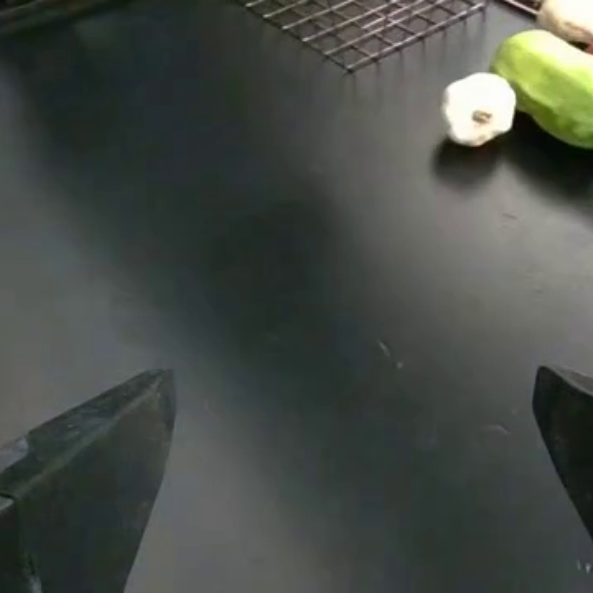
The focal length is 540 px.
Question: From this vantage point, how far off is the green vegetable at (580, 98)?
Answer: The camera's distance to the green vegetable at (580, 98) comes out to 32.3 cm.

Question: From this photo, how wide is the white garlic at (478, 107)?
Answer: To grasp the white garlic at (478, 107), the gripper must open about 4.3 cm.

